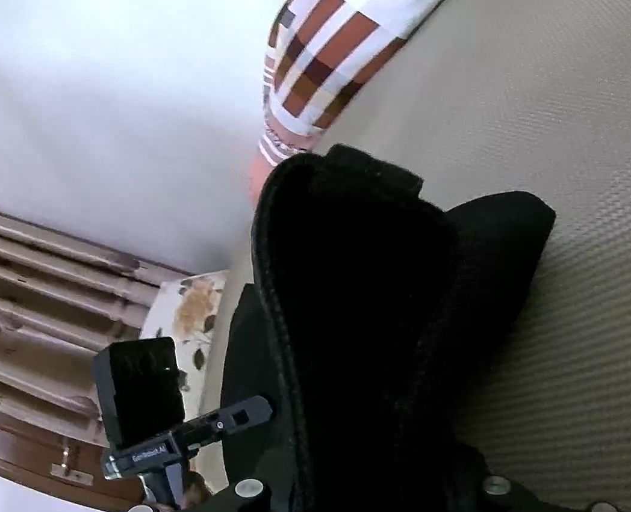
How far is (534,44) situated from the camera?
176 millimetres

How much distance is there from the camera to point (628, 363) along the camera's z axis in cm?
8.3

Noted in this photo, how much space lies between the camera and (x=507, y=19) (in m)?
0.21

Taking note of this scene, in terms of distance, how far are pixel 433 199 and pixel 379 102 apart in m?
0.20

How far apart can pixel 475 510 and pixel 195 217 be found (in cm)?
119.8

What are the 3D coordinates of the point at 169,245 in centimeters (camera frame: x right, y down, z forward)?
(-55.4, -5.5, 133.5)

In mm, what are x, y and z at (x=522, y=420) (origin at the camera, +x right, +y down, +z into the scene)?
(77, 60, 112)

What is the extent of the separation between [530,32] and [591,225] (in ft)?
0.51

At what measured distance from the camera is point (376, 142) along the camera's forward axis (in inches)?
13.60

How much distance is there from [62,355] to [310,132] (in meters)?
1.27

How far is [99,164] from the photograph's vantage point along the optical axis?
0.96 meters

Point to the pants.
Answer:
(382,287)

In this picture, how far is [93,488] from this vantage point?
104.1 cm

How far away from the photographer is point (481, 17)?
0.24 metres

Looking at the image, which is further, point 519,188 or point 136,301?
point 136,301

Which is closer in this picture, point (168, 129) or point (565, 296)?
point (565, 296)

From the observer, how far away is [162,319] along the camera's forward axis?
1.08 meters

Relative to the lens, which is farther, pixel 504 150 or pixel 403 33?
pixel 403 33
